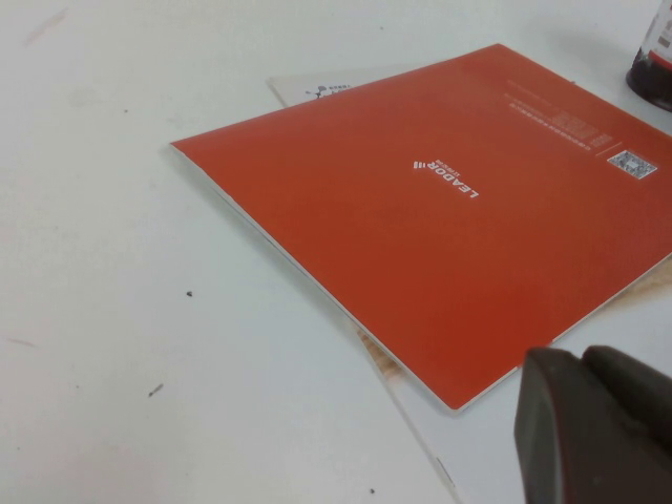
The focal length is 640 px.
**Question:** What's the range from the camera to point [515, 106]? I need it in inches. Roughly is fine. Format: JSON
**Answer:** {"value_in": 17}

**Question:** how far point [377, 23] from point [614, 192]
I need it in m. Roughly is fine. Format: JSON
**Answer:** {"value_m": 0.25}

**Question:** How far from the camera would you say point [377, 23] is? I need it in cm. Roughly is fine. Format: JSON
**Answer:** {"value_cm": 52}

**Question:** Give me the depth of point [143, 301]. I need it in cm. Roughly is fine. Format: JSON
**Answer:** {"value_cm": 28}

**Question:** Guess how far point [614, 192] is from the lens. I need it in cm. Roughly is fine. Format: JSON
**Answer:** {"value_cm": 36}

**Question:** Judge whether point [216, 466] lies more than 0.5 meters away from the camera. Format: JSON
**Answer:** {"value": false}

